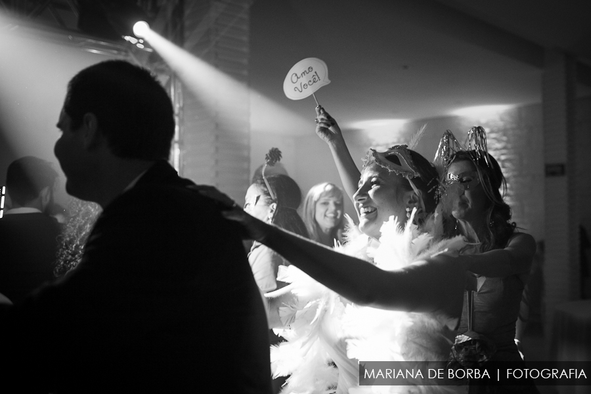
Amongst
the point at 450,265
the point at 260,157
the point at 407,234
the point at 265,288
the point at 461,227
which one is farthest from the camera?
the point at 260,157

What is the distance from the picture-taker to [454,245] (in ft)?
4.04

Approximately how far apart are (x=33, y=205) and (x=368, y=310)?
5.28 feet

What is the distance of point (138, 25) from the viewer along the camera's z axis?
3494mm

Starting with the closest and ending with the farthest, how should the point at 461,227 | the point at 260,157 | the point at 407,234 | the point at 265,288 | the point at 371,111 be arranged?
the point at 407,234 → the point at 461,227 → the point at 265,288 → the point at 260,157 → the point at 371,111

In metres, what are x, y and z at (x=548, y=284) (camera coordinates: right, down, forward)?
(3.26, 1.12, 6.32)

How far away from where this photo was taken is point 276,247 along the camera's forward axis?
83 centimetres

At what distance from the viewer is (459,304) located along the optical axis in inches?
42.2

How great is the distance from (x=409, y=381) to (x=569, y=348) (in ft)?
8.91

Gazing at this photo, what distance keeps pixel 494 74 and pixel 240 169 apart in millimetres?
4215

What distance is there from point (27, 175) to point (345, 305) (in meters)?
1.71

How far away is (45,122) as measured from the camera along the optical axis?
2.99 meters

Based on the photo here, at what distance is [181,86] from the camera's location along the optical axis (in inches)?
142

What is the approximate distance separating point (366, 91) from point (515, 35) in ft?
7.36

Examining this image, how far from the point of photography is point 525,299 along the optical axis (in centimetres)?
222

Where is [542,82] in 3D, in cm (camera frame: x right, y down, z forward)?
(327, -152, 650)

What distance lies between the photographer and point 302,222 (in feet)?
8.78

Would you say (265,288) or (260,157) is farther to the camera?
(260,157)

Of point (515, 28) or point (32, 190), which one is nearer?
point (32, 190)

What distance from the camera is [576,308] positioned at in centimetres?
367

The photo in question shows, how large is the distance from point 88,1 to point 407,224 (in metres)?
3.08

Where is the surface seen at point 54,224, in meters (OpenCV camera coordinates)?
(-1.10, 0.13, 2.24)
